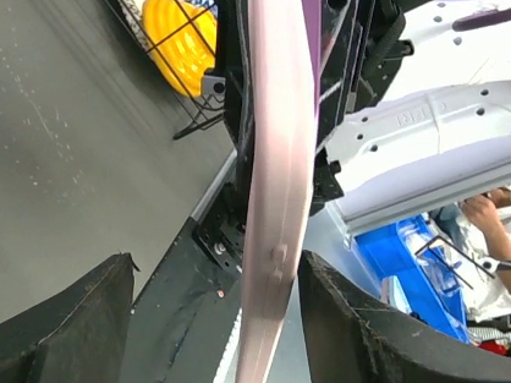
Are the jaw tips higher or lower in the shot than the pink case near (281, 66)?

lower

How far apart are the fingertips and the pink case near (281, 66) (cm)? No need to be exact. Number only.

7

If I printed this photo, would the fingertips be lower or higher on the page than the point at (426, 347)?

higher

